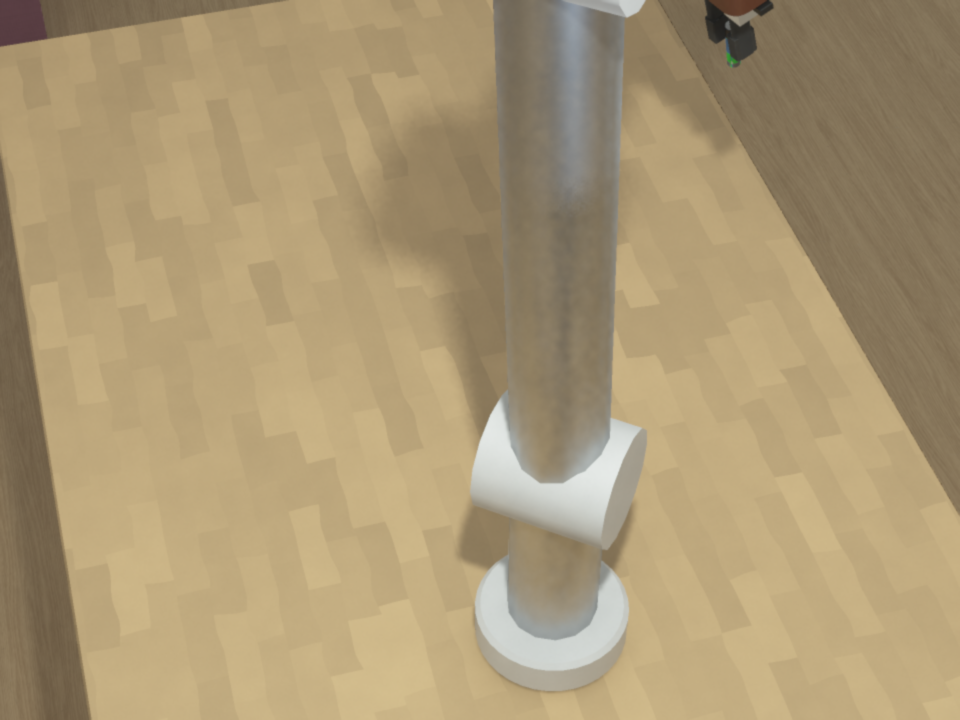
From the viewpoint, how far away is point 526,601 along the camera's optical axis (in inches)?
52.13

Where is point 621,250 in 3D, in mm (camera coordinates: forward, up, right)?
(1683, 101, 130)

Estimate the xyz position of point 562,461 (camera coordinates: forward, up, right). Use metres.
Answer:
(1.189, -0.066, 0.054)

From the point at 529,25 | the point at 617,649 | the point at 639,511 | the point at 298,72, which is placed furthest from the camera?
the point at 298,72

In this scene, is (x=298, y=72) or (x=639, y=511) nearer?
(x=639, y=511)

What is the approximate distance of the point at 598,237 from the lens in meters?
1.03

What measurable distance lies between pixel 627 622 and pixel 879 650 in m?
0.20

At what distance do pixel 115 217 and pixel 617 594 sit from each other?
0.64m

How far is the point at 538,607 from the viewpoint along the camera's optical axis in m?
1.32

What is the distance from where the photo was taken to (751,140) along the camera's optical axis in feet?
9.28

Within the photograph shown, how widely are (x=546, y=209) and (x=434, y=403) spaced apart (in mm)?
569

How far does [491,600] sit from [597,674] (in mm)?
96

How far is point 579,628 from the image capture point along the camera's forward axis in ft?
4.42

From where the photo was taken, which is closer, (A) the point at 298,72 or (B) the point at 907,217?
(A) the point at 298,72

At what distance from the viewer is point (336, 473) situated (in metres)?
1.50

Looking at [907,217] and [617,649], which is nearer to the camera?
[617,649]

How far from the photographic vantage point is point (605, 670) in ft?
4.46

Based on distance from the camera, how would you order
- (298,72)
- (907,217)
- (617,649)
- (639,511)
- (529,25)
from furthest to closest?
(907,217), (298,72), (639,511), (617,649), (529,25)

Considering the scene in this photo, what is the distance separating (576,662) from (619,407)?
0.937ft

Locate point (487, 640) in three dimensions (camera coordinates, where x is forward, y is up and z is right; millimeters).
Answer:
(1351, -207, 6)

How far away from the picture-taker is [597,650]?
1.34 metres

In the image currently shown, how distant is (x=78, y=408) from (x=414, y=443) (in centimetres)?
28.8

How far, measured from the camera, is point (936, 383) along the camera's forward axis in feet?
8.14
